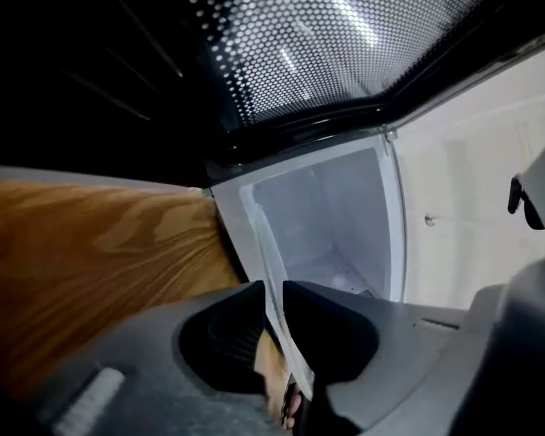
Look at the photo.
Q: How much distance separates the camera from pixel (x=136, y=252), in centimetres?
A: 6.8cm.
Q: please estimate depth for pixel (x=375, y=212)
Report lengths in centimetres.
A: 20.7cm.
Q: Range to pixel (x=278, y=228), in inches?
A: 17.3in.
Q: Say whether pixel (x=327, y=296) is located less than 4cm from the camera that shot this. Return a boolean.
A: False
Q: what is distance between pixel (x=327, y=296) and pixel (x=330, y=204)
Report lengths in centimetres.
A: 35.3cm.
